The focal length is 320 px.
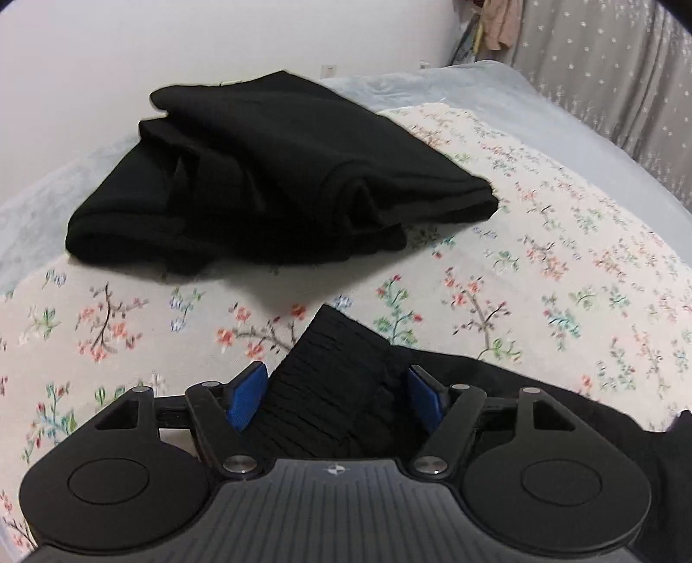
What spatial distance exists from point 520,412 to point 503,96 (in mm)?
907

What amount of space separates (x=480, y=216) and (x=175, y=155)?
24.7cm

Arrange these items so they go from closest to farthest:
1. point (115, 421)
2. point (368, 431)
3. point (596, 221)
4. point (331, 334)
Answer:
1. point (115, 421)
2. point (368, 431)
3. point (331, 334)
4. point (596, 221)

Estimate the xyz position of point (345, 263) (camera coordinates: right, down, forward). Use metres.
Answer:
(0.005, -0.022, 0.214)

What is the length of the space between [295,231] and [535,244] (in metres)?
0.23

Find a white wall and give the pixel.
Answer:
(130, 43)

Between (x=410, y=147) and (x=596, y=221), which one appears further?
(x=596, y=221)

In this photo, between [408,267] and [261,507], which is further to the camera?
[408,267]

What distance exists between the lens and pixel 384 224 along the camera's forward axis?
0.510ft

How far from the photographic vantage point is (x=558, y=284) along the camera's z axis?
0.783ft

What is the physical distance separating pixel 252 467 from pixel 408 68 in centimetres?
197.9

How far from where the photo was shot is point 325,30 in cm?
97.4

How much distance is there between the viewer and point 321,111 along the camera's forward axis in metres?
0.22

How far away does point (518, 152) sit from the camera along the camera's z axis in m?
0.40

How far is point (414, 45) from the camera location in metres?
1.36

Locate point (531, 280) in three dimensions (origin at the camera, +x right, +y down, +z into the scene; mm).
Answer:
(162, -15, 236)

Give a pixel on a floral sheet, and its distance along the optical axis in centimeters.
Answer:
(541, 269), 24.7 centimeters

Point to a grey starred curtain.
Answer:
(606, 65)

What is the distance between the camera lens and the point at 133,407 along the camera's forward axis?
0.08 meters

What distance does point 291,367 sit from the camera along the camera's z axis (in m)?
0.14

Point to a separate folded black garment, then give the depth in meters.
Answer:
(268, 173), 0.142 meters
